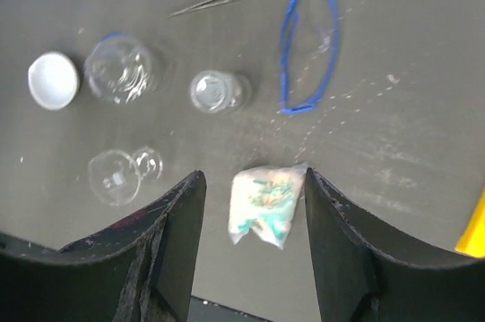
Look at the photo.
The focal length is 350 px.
### is the white dish seen at column 53, row 75 less than 2 in across
Return a boolean.
False

### Should the white dish seen at column 53, row 75 go left or right if it is to be horizontally centred in this photo?
Right

